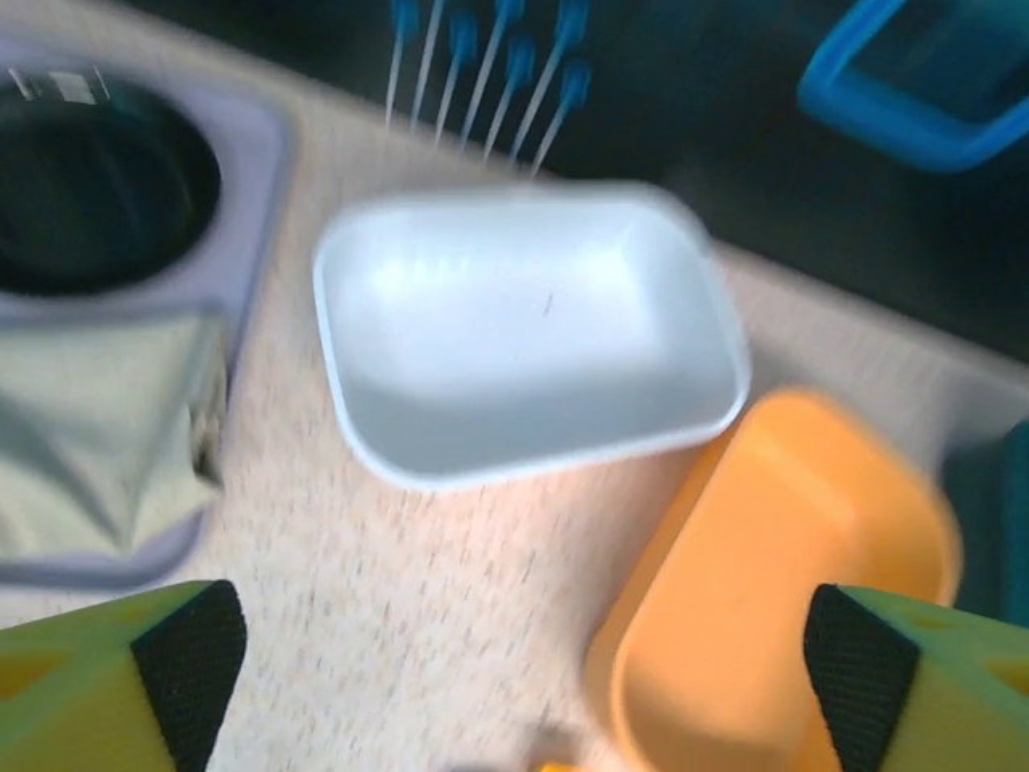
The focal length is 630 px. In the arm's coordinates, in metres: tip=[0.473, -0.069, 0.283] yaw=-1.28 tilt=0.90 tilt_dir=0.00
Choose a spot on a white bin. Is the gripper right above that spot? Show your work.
White bin: at (531, 336)
Going straight down, the gripper lands at: (357, 625)
Error right in the picture ≈ 0.094 m
Error up in the picture ≈ 0.179 m
Picture right, in the arm's axes = (cos(yaw), sin(yaw)) = (cos(-1.28), sin(-1.28)) = (0.287, -0.958)
Picture up, in the arm's axes = (-sin(yaw), cos(yaw)) = (0.958, 0.287)
Move = error right × picture right + error up × picture up = 0.094 × (0.287, -0.958) + 0.179 × (0.958, 0.287) = (0.198, -0.039) m
New position = tip + move = (0.473, -0.069) + (0.198, -0.039) = (0.671, -0.108) m
Distance to move = √(0.198² + (-0.039)²) = 0.202 m
Lined up (within 0.02 m)? 0.202 ≥ 0.02, so no
